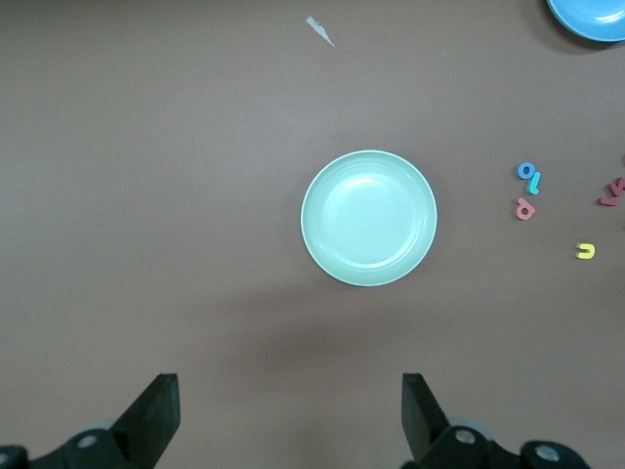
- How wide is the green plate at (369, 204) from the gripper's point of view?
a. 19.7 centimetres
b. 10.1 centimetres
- a. 19.7 centimetres
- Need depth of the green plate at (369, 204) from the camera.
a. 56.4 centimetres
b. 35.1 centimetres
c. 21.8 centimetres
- a. 56.4 centimetres
